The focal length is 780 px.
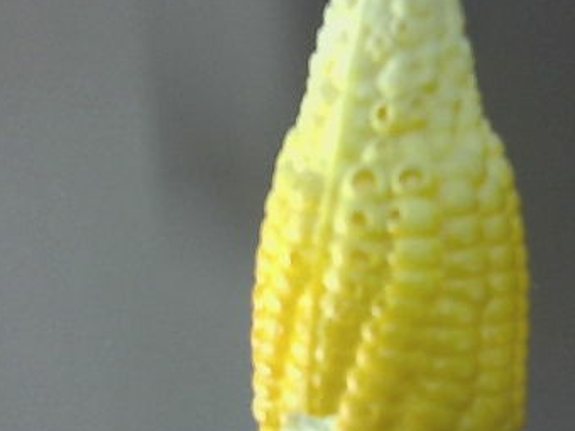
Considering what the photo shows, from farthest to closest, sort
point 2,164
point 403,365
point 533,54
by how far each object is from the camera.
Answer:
point 2,164, point 533,54, point 403,365

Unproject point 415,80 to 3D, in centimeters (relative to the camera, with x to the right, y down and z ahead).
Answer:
(1.8, -2.0, 11.2)

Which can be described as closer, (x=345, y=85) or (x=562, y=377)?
(x=345, y=85)

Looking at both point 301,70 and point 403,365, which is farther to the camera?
point 301,70

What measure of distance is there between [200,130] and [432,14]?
11.2 centimetres

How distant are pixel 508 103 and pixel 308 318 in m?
0.114

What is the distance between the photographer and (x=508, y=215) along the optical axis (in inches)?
4.55

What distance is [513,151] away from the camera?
21.1 cm

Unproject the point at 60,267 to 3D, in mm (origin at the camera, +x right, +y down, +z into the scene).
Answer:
(-66, 15, 230)

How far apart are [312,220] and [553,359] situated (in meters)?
0.137

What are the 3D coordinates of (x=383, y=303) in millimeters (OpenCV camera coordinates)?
(14, 13, 113)

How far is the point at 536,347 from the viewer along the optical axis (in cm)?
22.5

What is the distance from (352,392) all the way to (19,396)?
0.159 metres

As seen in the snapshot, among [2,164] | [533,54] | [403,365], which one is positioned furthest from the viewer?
[2,164]

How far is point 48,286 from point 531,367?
14.3 centimetres

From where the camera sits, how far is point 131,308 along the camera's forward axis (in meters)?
0.232

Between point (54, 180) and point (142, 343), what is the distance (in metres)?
0.054

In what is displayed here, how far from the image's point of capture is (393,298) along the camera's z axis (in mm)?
113

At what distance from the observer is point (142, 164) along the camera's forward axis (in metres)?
0.220

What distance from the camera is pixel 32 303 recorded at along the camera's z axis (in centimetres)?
23.4

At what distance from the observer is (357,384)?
11.6 centimetres

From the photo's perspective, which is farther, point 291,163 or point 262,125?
point 262,125

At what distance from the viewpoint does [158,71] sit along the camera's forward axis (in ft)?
0.697
